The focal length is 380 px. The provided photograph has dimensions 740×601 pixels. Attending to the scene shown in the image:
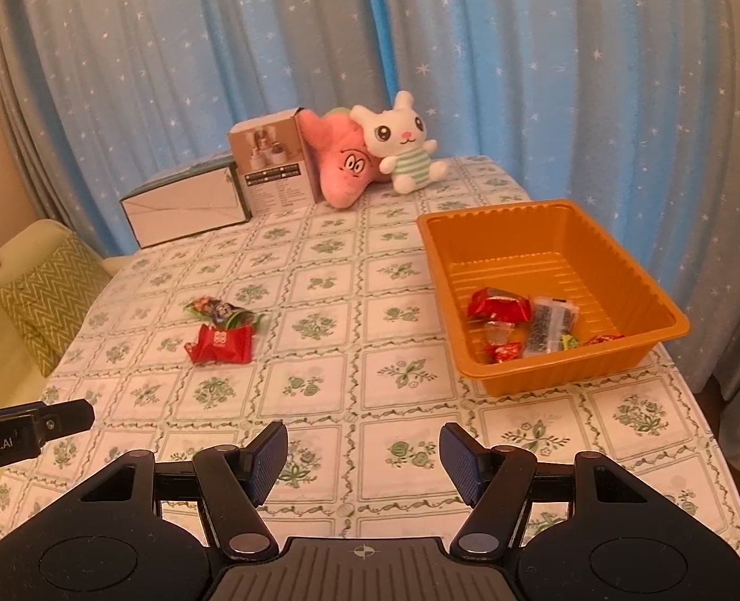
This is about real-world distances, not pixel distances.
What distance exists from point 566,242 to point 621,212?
548mm

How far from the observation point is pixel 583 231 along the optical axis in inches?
16.44

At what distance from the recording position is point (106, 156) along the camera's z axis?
1.117 metres

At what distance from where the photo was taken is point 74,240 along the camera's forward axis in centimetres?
116.7

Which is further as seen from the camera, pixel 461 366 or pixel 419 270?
pixel 419 270

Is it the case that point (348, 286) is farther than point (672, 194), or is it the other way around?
point (672, 194)

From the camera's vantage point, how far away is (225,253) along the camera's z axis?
0.635m

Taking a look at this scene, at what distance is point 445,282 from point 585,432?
0.598ft

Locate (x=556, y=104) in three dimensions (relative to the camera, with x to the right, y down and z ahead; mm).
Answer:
(430, -466, 757)

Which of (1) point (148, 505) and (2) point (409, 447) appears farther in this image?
(2) point (409, 447)

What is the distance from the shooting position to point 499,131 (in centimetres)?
84.3

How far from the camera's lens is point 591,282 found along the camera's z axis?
1.310ft

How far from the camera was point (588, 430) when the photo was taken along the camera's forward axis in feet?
0.884

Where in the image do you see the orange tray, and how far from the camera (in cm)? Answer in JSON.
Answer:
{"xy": [599, 248], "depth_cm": 38.5}

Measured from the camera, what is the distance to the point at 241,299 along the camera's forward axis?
1.696 ft

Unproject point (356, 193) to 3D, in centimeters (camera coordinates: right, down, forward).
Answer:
(-2.3, -19.0, 67.5)

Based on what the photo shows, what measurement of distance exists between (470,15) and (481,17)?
1.03 inches

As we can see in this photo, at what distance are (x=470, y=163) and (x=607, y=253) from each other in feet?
1.606
